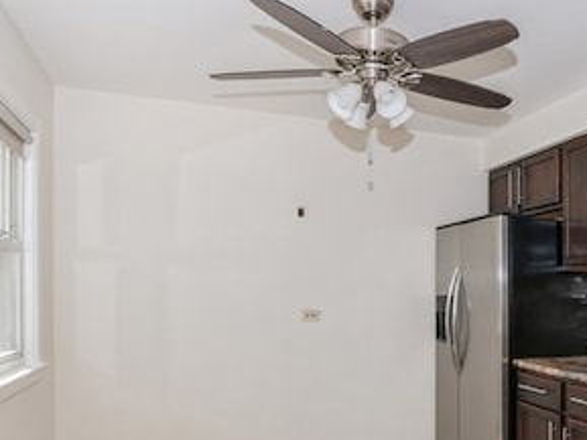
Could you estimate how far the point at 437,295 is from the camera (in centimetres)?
439

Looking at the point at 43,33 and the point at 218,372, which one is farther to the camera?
the point at 218,372

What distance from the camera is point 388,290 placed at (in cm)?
445

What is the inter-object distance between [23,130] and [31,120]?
8cm

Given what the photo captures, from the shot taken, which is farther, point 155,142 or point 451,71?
point 155,142

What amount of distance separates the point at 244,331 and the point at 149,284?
0.65m

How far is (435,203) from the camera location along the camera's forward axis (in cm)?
457

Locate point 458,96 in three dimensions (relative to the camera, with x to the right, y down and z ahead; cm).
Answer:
(69, -52, 261)

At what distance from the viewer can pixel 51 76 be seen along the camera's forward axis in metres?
4.01

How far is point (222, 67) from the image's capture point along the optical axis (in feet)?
11.9

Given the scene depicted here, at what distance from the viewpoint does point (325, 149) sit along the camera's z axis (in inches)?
176

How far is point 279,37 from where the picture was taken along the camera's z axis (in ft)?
10.3

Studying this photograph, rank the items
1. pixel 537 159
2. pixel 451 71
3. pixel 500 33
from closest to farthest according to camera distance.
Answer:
pixel 500 33 → pixel 451 71 → pixel 537 159

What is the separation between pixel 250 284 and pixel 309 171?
88cm

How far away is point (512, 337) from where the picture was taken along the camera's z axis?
3.54 meters

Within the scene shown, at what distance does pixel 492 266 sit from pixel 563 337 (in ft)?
2.12

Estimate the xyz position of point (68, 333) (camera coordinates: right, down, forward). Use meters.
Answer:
(-1.31, 0.70, 4.05)

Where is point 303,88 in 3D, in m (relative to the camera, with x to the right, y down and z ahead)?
(0.08, -0.75, 3.80)

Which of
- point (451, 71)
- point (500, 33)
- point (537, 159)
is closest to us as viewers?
point (500, 33)

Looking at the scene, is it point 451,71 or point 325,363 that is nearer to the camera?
point 451,71

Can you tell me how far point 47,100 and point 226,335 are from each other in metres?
1.71

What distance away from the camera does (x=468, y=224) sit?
3998 millimetres

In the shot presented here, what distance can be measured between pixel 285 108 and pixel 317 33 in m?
2.14
